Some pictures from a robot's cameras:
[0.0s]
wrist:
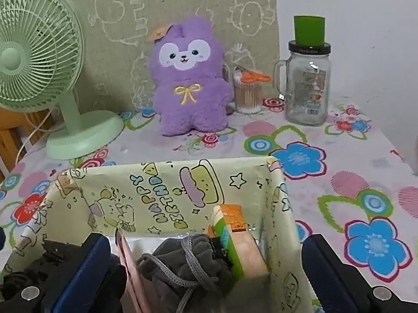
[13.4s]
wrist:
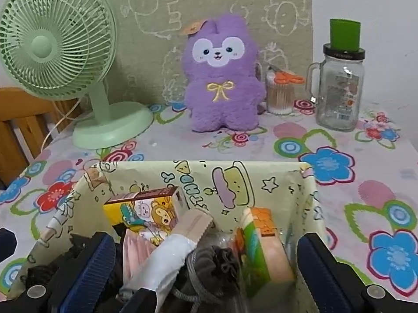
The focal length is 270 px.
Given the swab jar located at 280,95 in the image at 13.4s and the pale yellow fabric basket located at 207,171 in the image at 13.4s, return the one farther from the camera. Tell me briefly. I'd go with the swab jar.
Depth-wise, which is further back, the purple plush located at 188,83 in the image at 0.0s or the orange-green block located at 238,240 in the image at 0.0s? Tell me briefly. The purple plush is further.
